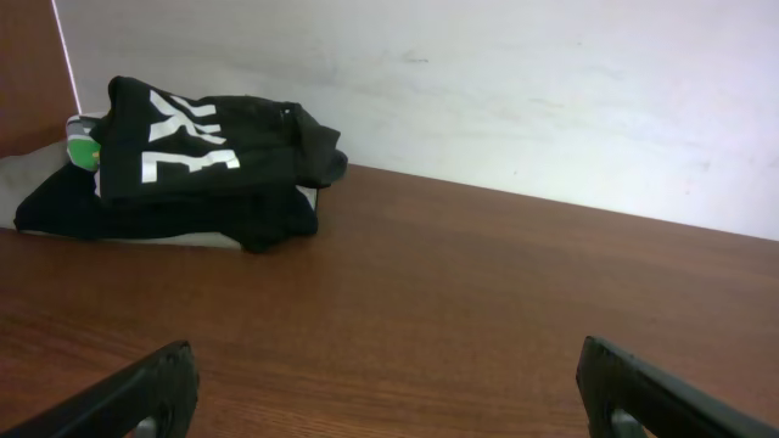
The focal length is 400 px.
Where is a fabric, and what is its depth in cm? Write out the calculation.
Position in the image: (220, 145)
Opposite edges: (98, 143), (321, 125)
Span in pixels = sqrt((321 - 98)^2 + (143 - 125)^2) = 224 px
Actual span: about 22.4 cm
Distance = focal length * actual span / span in pixels = 400 * 22.4 / 224 = 40.0 cm
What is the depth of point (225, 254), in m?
0.386
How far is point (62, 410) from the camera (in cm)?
6.2
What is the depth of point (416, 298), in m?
0.375
